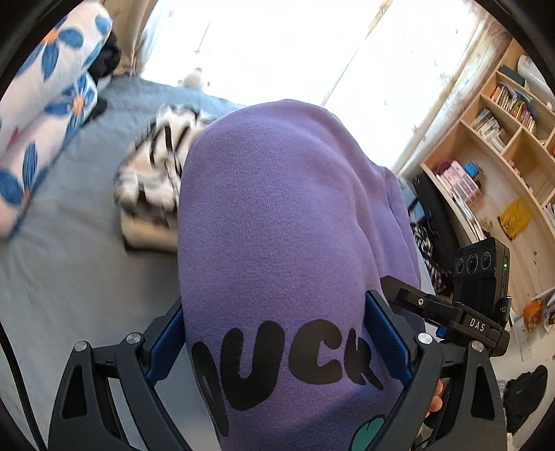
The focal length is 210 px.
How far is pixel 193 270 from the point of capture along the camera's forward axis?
0.094 metres

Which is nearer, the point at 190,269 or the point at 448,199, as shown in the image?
the point at 190,269

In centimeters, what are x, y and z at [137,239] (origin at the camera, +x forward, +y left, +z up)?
(31.9, 24.3, -0.7)

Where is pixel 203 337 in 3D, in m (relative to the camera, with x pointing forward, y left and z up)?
(0.082, 0.032, -0.044)

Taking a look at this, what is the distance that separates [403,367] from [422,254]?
134.9 centimetres

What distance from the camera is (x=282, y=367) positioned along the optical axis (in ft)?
0.233

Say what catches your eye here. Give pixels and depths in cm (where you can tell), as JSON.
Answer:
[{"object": "flowered pillows", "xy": [44, 114]}, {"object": "purple sweatshirt", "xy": [278, 215], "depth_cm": 9.5}, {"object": "wooden bookshelf", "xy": [493, 145]}, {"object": "grey bed", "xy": [69, 263]}]

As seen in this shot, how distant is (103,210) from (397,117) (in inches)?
60.93

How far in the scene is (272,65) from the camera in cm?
89.2

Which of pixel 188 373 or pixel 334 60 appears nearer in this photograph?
pixel 188 373

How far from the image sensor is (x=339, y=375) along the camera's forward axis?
7.3 centimetres

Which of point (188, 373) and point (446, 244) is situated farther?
point (446, 244)

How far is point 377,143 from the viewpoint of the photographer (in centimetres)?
125.5

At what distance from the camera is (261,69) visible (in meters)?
0.913

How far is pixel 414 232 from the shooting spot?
1214 mm

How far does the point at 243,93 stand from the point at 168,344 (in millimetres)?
1294

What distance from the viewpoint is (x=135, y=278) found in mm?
329
